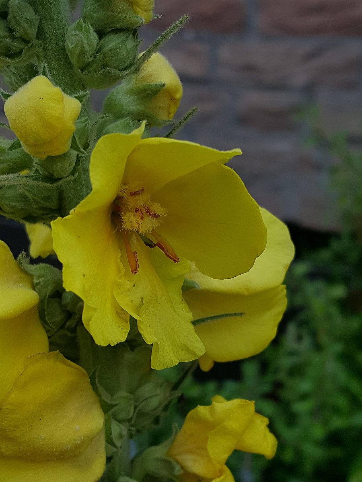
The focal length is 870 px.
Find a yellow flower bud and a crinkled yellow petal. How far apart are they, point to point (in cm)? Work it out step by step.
Yellow flower bud: pixel (42, 117), depth ~ 13.8 cm
Crinkled yellow petal: pixel (92, 270), depth ~ 13.7 cm
Difference across the image ~ 2.5 cm
Depth difference = 13.8 - 13.7 = 0.1 cm
Distance = sqrt(difference across the image**2 + depth difference**2) = sqrt(2.5**2 + 0.1**2) = 2.5 cm
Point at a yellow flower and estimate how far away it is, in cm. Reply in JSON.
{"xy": [156, 219], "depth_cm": 15.2}
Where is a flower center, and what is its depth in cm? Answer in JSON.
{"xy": [140, 222], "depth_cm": 14.9}
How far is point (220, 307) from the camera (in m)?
0.172
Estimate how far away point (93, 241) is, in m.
0.141
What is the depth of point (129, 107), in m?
0.161
